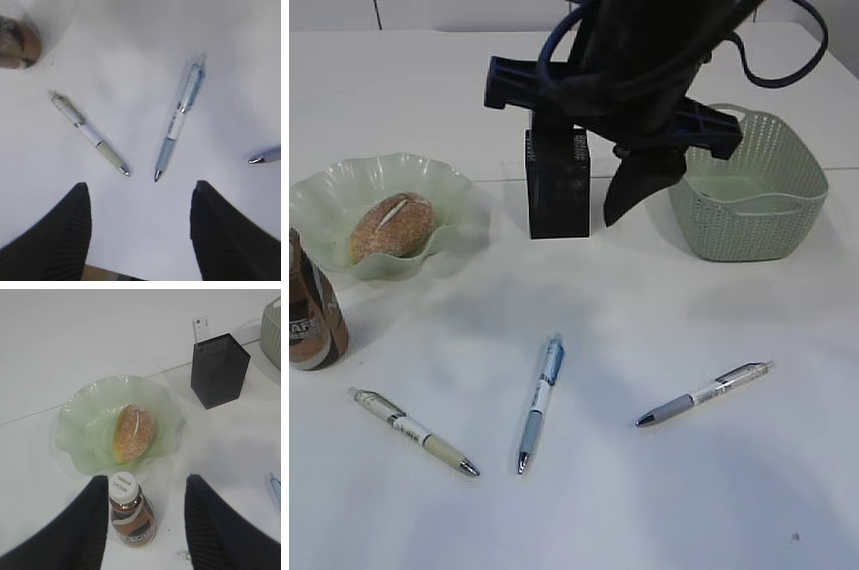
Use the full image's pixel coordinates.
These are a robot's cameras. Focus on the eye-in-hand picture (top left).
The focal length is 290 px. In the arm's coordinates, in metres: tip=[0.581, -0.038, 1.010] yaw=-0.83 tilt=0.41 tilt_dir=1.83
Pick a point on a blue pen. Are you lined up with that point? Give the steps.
Blue pen: at (178, 117)
Spot straight below the gripper: (205, 109)
Error right in the picture ~ -0.027 m
Error up in the picture ~ -0.009 m
Picture right, in the arm's axes = (cos(yaw), sin(yaw)) = (cos(-0.83), sin(-0.83)) = (0.675, -0.738)
Picture up, in the arm's axes = (-sin(yaw), cos(yaw)) = (0.738, 0.675)
Move = error right * picture right + error up * picture up = -0.027 * (0.675, -0.738) + (-0.009) * (0.738, 0.675) = (-0.025, 0.014) m
New position = tip + move = (0.581, -0.038) + (-0.025, 0.014) = (0.556, -0.024) m
Distance to move = sqrt((-0.025)**2 + 0.014**2) = 0.029 m
Lined up (within 0.02 m)? 0.029 >= 0.02, so no
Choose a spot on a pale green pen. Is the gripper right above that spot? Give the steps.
Pale green pen: at (88, 133)
Spot straight below the gripper: (205, 109)
Error right in the picture ~ -0.139 m
Error up in the picture ~ -0.034 m
Picture right, in the arm's axes = (cos(yaw), sin(yaw)) = (cos(-0.83), sin(-0.83)) = (0.675, -0.738)
Picture up, in the arm's axes = (-sin(yaw), cos(yaw)) = (0.738, 0.675)
Move = error right * picture right + error up * picture up = -0.139 * (0.675, -0.738) + (-0.034) * (0.738, 0.675) = (-0.119, 0.080) m
New position = tip + move = (0.581, -0.038) + (-0.119, 0.080) = (0.462, 0.042) m
Distance to move = sqrt((-0.119)**2 + 0.080**2) = 0.143 m
Lined up (within 0.02 m)? 0.143 >= 0.02, so no
